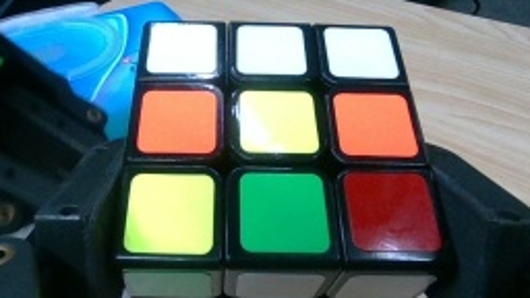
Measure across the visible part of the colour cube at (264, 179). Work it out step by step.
Physical size ≈ 5.2 cm
Endpoints: (123, 179), (431, 179)
Apparent size = 431 - 123 = 308 px
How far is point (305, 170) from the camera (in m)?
0.072
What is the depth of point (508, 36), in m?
0.367
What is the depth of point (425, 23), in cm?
39.9
